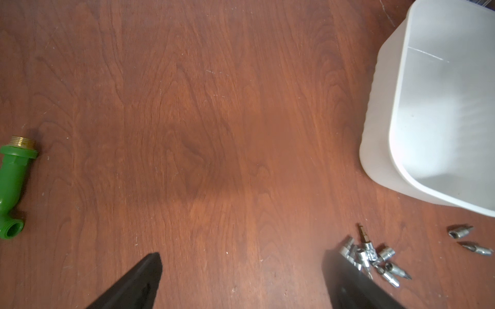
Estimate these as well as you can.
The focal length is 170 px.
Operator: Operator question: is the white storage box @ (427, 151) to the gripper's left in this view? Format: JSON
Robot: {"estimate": false}
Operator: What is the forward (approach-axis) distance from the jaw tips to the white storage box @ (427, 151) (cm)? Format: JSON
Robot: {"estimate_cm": 16.8}
